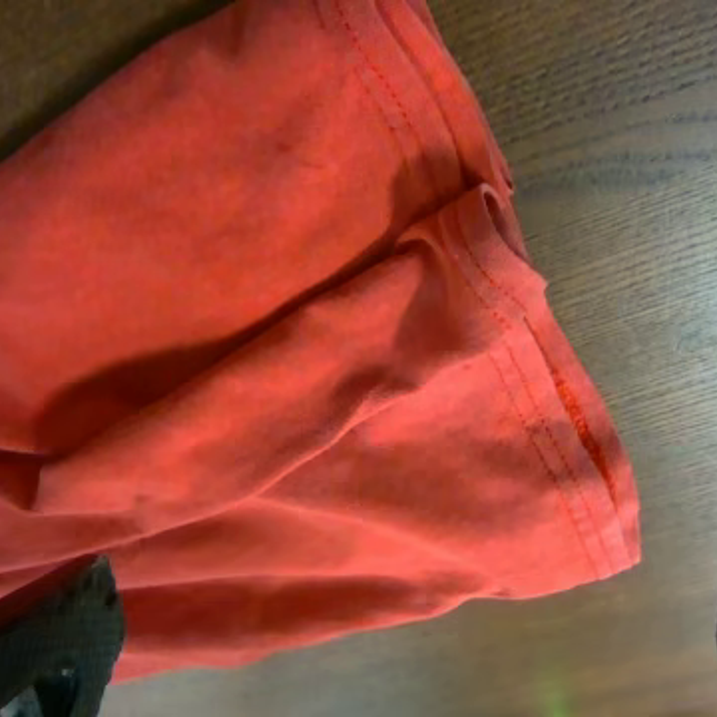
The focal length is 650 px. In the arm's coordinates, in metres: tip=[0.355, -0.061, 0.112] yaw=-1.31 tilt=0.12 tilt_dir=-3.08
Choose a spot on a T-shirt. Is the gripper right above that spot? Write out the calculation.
T-shirt: at (208, 367)
Spot straight below the gripper: (432, 279)
Offset right in the image: about -0.073 m
Offset up in the image: about -0.034 m
Image right, in the arm's axes = (cos(yaw), sin(yaw)) = (cos(-1.31), sin(-1.31)) = (0.258, -0.966)
Image up, in the arm's axes = (-sin(yaw), cos(yaw)) = (0.966, 0.258)
Move = offset right * image right + offset up * image up = -0.073 * (0.258, -0.966) + (-0.034) * (0.966, 0.258) = (-0.052, 0.062) m
Goal = tip + move = (0.355, -0.061) + (-0.052, 0.062) = (0.303, 0.001) m
Distance to move = sqrt((-0.052)^2 + 0.062^2) = 0.081 m
Lined up (within 0.02 m)? 0.081 >= 0.02, so no
